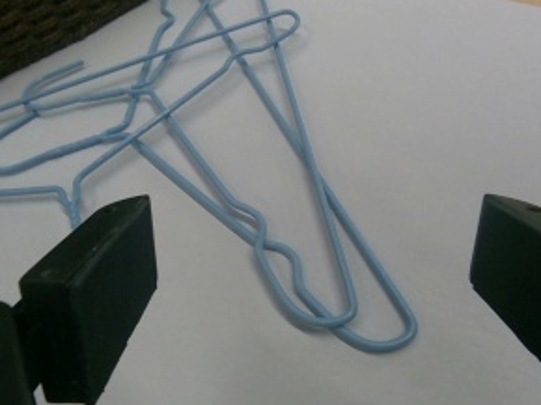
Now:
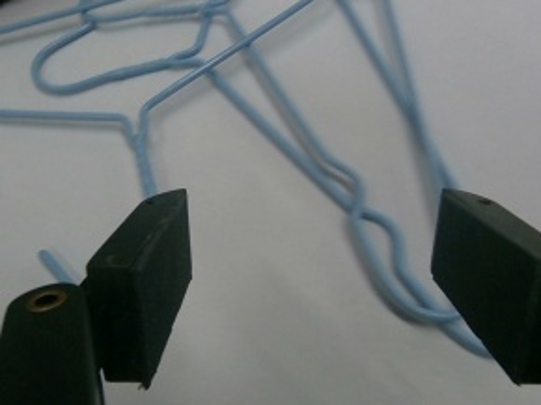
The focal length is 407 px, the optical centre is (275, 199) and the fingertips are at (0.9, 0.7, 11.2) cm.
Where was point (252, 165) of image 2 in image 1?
[172, 216]
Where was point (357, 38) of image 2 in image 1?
[261, 101]
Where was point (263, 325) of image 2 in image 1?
[183, 350]
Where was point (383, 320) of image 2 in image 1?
[284, 332]
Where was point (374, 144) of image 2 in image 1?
[274, 187]
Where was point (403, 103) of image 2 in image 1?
[298, 149]
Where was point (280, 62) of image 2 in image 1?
[197, 128]
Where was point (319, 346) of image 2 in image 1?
[231, 362]
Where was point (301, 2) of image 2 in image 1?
[213, 76]
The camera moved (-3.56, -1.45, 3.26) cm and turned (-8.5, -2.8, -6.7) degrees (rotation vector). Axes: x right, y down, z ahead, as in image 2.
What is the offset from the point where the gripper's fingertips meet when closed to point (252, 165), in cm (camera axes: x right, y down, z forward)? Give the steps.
In image 1: (172, 216)
Lens distortion: small
With the camera's turn undone = (172, 216) rotated by (8.5, 2.8, 6.7) degrees = (195, 145)
Disparity in x = 195 − 252 = -57 px
Pixels from centre = 195 − 275 = -80 px
Depth = (focal length × move right − pixels from centre × move ahead) / disparity = (407 × (-3.56) − (-80) × 3.26) / (-57) = (-1448.92 − (-260.8)) / (-57) = -1188.12 / (-57) = 20.8 cm
Right of the camera = (x − centre x) × depth / focal length = (252 − 275) × 20.8 / 407 = -1.2 cm
Down from the camera = (y − centre y) × depth / focal length = (165 − 199) × 20.8 / 407 = -1.7 cm
Offset = (right, down, depth) − fingertips = (-1.2, -1.7, 20.8) − (0.9, 0.7, 11.2) = (-2.1, -2.4, 9.6) cm
Between the fingers? no
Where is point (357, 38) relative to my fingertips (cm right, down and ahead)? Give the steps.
In image 1: (261, 101)
Lens distortion: small
With the camera's turn undone = (261, 101) rotated by (8.5, 2.8, 6.7) degrees = (296, 35)
Disparity in x = 296 − 357 = -61 px
Pixels from centre = 296 − 275 = 21 px
Depth = (focal length × move right − pixels from centre × move ahead) / disparity = (407 × (-3.56) − 21 × 3.26) / (-61) = (-1448.92 − 68.46) / (-61) = -1517.38 / (-61) = 24.9 cm
Right of the camera = (x − centre x) × depth / focal length = (357 − 275) × 24.9 / 407 = 5.0 cm
Down from the camera = (y − centre y) × depth / focal length = (38 − 199) × 24.9 / 407 = -9.8 cm
Offset = (right, down, depth) − fingertips = (5.0, -9.8, 24.9) − (0.9, 0.7, 11.2) = (4.1, -10.5, 13.7) cm
Between the fingers? no
